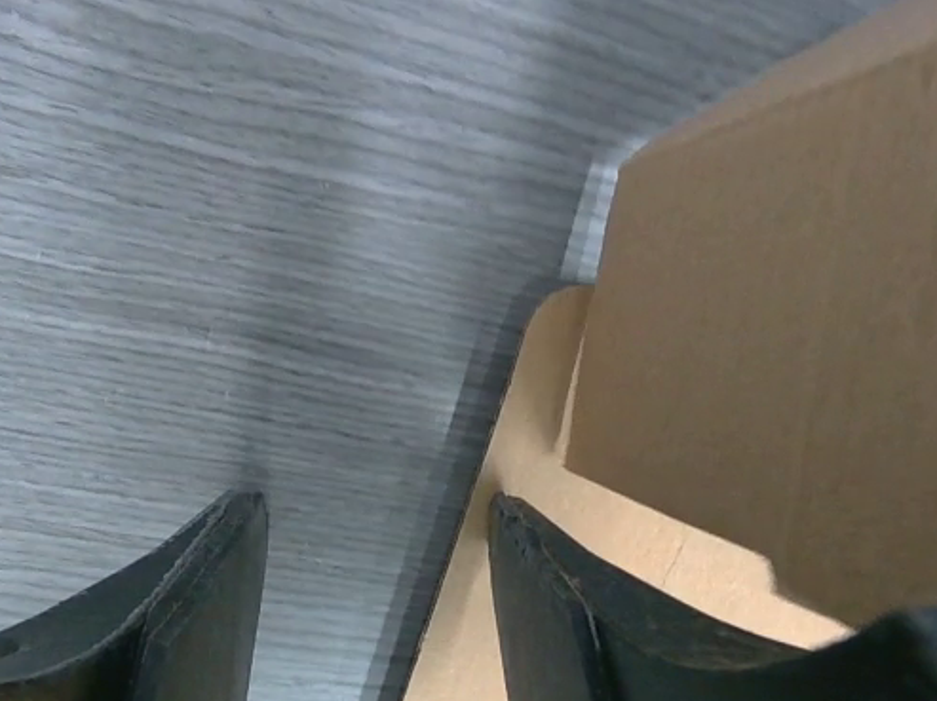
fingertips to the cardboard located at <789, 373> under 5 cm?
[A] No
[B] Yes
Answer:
A
